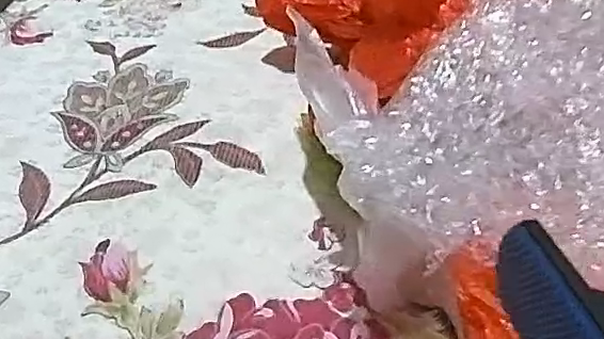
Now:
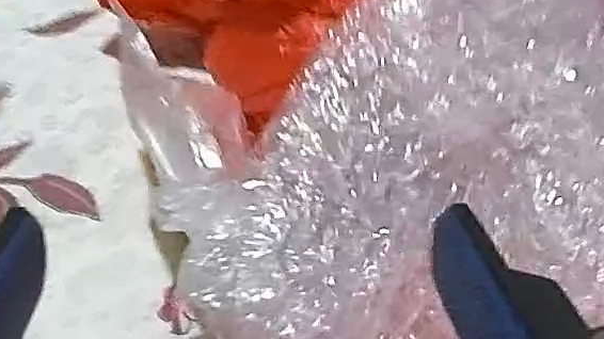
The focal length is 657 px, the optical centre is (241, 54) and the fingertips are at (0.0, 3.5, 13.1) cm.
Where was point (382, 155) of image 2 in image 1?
[476, 106]
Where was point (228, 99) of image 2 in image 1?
[369, 85]
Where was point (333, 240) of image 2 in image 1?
[444, 150]
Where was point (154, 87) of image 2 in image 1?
[322, 65]
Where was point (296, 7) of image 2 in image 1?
[418, 24]
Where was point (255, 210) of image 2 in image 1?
[395, 129]
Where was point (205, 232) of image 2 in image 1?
[359, 146]
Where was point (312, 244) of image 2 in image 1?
[431, 150]
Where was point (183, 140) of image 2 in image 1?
[343, 97]
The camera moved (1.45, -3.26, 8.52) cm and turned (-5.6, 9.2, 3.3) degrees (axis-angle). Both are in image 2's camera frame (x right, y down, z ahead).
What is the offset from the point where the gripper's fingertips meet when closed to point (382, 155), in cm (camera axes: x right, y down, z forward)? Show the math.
In image 1: (476, 106)
Lens distortion: small
With the camera's turn undone = (476, 106) rotated by (5.6, -9.2, -3.3) degrees = (363, 31)
Shift in y = 31 − 155 = -124 px
Pixels from centre = 31 − 54 = -23 px
Depth = (focal length × move down − pixels from centre × move ahead) / shift = (657 × (-3.26) − (-23) × 8.52) / (-124) = (-2141.82 − (-195.96)) / (-124) = -1945.86 / (-124) = 15.7 cm
Right of the camera = (x − centre x) × depth / focal length = (382 − 241) × 15.7 / 657 = 3.4 cm
Down from the camera = (y − centre y) × depth / focal length = (155 − 54) × 15.7 / 657 = 2.4 cm
From the fingertips = (right, down, depth) − fingertips = (3.4, 2.4, 15.7) − (0.0, 3.5, 13.1) = (3.4, -1.1, 2.6) cm
Between the fingers? no
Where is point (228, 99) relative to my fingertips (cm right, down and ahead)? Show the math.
In image 1: (369, 85)
Lens distortion: small
With the camera's turn undone = (369, 85) rotated by (5.6, -9.2, -3.3) degrees = (262, 16)
Shift in y = 16 − 99 = -83 px
Pixels from centre = 16 − 54 = -38 px
Depth = (focal length × move down − pixels from centre × move ahead) / shift = (657 × (-3.26) − (-38) × 8.52) / (-83) = (-2141.82 − (-323.76)) / (-83) = -1818.06 / (-83) = 21.9 cm
Right of the camera = (x − centre x) × depth / focal length = (228 − 241) × 21.9 / 657 = -0.4 cm
Down from the camera = (y − centre y) × depth / focal length = (99 − 54) × 21.9 / 657 = 1.5 cm
From the fingertips = (right, down, depth) − fingertips = (-0.4, 1.5, 21.9) − (0.0, 3.5, 13.1) = (-0.4, -2.0, 8.8) cm
Between the fingers? no
